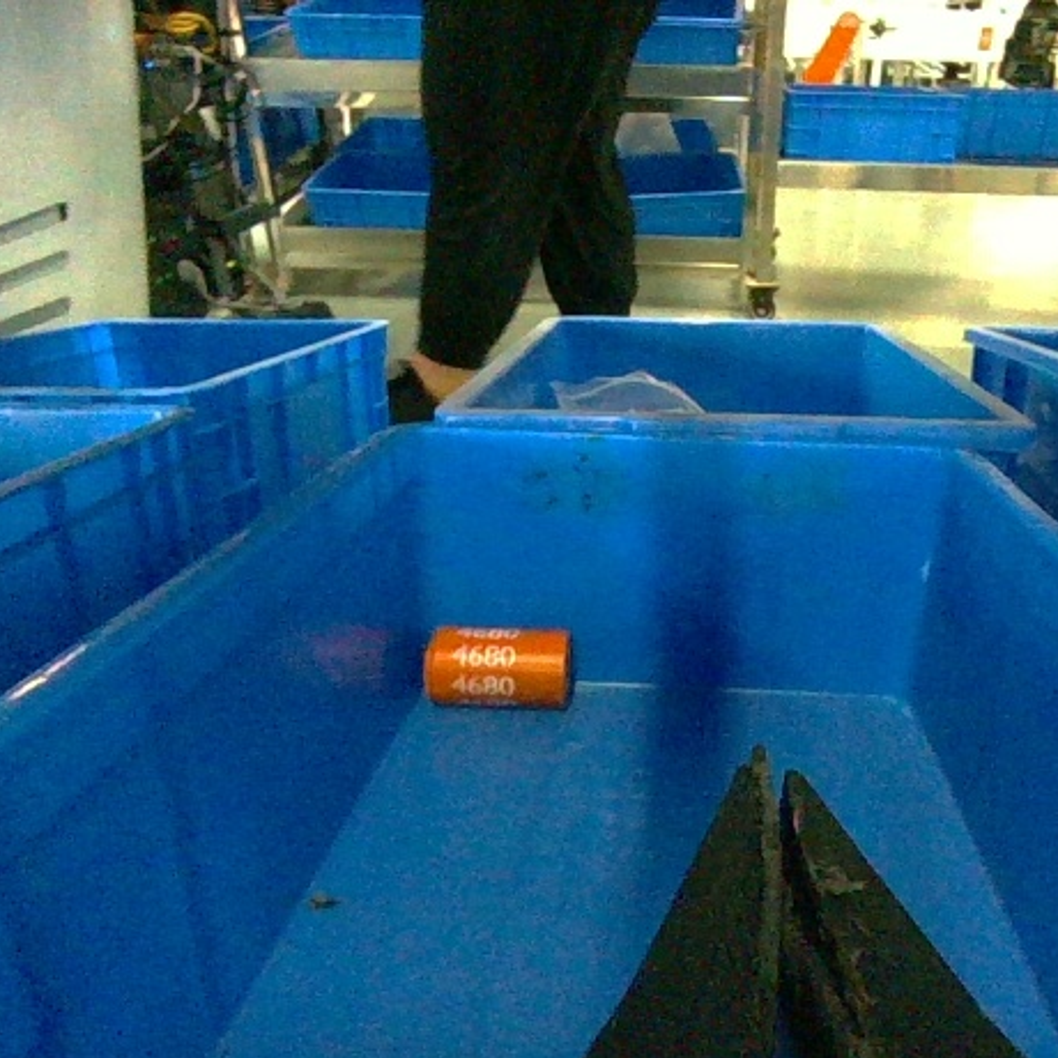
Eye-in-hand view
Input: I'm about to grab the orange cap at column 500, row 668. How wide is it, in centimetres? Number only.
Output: 4.4
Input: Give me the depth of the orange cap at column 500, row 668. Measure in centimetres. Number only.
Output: 51.0
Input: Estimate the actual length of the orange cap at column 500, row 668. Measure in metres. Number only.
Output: 0.079
